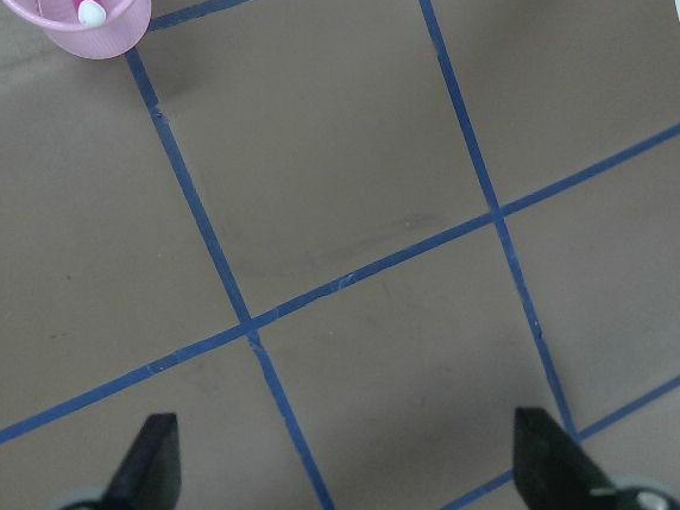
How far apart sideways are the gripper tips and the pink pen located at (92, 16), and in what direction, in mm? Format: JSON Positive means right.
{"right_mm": -128}

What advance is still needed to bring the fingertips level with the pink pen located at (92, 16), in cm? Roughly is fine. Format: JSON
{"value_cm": 16}

